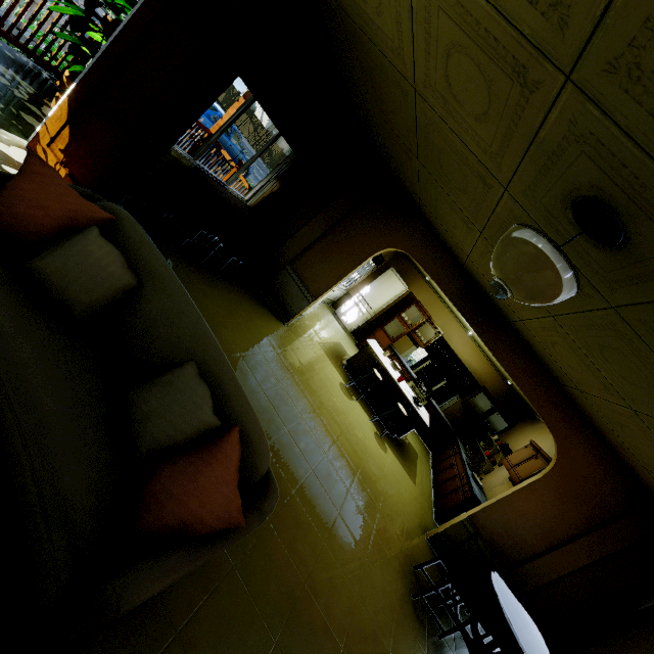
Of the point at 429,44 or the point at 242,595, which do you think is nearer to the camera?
the point at 429,44

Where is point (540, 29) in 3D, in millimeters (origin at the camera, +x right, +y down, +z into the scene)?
(791, -1106, 1214)

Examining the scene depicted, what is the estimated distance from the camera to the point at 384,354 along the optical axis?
24.2 ft

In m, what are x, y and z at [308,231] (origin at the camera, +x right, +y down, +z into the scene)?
(-0.32, -1.63, 5.57)

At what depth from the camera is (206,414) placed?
1.47m

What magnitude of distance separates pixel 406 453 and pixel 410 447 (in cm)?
66

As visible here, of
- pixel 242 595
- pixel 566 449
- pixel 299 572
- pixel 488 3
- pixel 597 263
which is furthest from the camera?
pixel 566 449

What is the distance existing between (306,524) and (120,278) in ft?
8.16

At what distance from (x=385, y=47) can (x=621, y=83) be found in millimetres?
1835

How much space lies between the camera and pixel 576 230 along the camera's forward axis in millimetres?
1825

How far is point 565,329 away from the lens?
9.57ft

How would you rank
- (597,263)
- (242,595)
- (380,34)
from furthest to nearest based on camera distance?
(380,34) > (242,595) > (597,263)

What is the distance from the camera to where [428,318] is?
9352mm

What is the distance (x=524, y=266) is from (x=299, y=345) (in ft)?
14.4

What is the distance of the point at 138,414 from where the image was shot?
1459 mm

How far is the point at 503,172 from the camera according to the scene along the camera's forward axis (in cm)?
209

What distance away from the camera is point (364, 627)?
2.67 m

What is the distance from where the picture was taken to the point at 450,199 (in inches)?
130

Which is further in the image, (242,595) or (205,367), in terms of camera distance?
(242,595)

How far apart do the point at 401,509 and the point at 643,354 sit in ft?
12.7

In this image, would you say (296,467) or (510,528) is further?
(510,528)

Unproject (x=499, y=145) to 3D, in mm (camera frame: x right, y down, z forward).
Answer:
(1019, -1074, 1936)

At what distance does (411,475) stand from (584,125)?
20.3ft
